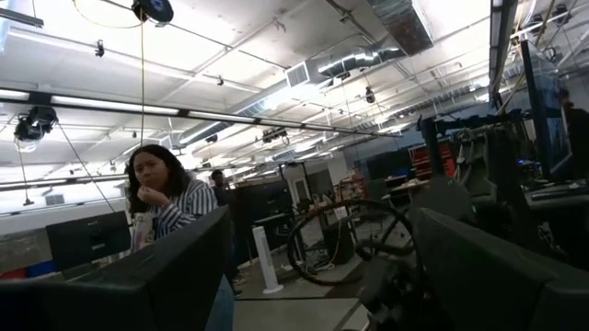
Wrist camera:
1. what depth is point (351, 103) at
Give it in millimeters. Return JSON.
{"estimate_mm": 4935}
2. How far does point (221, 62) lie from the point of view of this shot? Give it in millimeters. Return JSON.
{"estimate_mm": 3529}
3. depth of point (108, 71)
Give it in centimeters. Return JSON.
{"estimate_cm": 313.7}
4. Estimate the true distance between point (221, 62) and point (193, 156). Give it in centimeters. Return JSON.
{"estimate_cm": 188.4}
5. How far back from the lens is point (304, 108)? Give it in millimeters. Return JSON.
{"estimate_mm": 4921}
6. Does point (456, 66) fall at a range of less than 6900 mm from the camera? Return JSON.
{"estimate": true}
